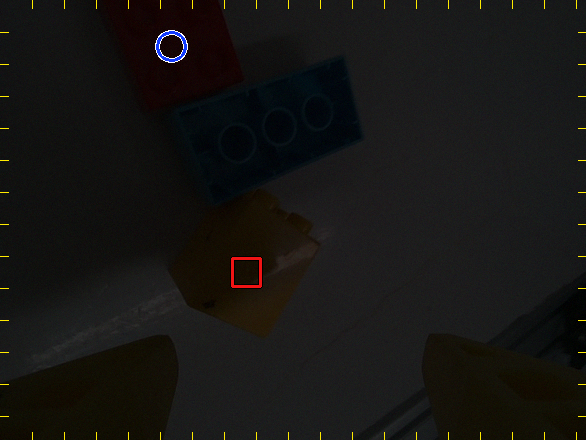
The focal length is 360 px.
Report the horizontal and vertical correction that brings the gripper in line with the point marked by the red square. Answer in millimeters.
Left 17 millimeters / up 7 millimeters
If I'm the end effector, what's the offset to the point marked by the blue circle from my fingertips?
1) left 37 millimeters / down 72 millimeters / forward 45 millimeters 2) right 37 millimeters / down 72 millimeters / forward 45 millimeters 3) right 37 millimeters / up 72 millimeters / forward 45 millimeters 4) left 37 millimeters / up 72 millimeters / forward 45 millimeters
4
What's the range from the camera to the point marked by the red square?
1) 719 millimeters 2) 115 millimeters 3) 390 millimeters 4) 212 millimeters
2
